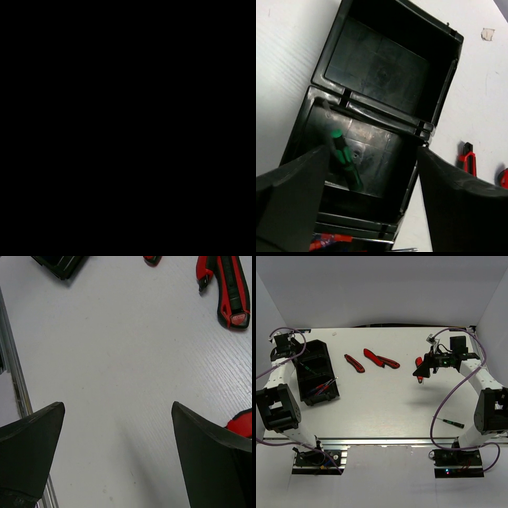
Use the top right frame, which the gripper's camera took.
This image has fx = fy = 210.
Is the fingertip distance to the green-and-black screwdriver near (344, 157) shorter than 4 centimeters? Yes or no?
no

